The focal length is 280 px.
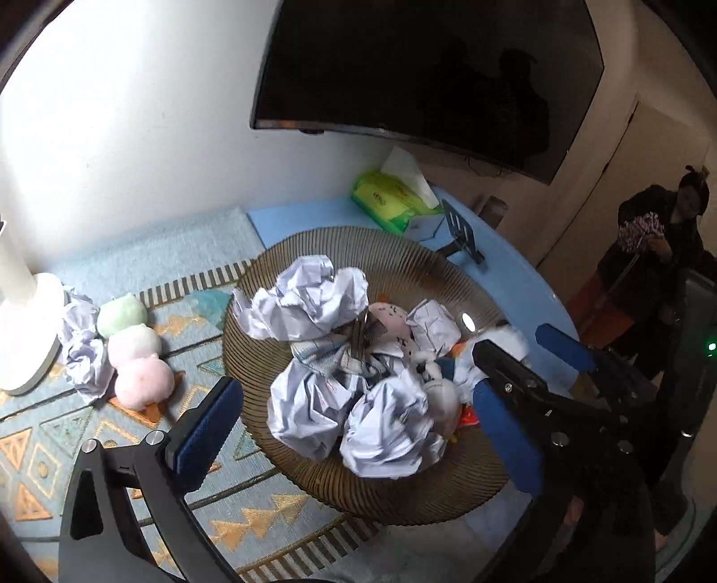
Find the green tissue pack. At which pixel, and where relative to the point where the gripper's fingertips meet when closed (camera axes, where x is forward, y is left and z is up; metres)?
[394, 202], offset (0.252, -0.057, 0.175)

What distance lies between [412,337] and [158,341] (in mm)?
227

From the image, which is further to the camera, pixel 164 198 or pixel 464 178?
pixel 464 178

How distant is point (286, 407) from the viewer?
13.7 cm

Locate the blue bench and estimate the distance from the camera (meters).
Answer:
[516, 287], 0.355 meters

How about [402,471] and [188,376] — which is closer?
[402,471]

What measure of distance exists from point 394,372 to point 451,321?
0.354ft

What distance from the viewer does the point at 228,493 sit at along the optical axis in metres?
0.143

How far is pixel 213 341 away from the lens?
0.218 metres

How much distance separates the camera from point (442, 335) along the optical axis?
251mm

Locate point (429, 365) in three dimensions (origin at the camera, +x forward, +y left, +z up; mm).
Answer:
(203, -57, -51)

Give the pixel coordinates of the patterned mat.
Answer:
(54, 439)

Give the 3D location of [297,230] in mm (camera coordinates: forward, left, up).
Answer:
(353, 77, 91)

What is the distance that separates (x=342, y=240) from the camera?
0.859 ft

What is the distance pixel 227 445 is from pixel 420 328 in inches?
7.61

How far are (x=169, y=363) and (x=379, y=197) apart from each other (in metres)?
0.351

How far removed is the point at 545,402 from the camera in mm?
93

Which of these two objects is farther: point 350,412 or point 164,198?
point 164,198

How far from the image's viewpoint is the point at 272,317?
0.141 m

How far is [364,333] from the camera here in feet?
0.607

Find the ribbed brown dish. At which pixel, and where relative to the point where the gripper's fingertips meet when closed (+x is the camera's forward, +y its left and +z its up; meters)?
[403, 260], offset (0.164, -0.052, 0.077)
